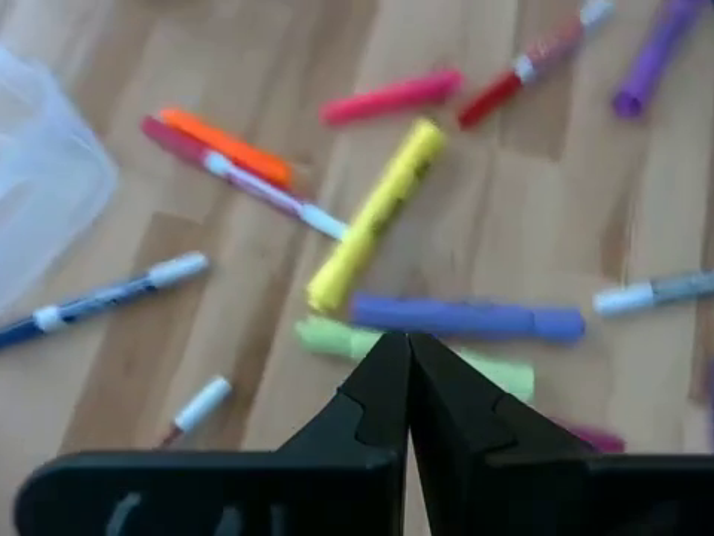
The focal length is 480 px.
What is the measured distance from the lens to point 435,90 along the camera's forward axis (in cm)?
28.8

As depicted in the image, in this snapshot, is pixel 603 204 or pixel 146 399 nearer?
pixel 146 399

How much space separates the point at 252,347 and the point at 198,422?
0.146ft

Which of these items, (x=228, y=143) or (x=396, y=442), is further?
(x=228, y=143)

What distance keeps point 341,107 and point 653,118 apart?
0.630ft

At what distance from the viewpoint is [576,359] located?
9.96 inches

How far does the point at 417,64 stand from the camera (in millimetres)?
300

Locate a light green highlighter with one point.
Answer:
[485,367]

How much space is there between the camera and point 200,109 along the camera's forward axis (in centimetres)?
29.2

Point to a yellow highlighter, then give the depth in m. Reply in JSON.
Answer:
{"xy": [377, 216], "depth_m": 0.258}

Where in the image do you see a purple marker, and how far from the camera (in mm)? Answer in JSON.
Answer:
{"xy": [467, 317], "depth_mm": 244}

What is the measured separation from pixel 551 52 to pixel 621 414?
21.9 cm

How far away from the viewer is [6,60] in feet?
0.984

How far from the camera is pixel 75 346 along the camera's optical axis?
0.255 meters

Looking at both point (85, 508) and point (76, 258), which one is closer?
point (85, 508)

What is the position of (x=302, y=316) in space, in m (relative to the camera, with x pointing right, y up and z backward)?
(-0.029, -0.026, -0.259)

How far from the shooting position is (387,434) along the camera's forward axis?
0.062 meters

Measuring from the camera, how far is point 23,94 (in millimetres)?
294

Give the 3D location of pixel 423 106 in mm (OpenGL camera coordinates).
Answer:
(40, 98, -293)

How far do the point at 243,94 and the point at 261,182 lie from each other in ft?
0.210
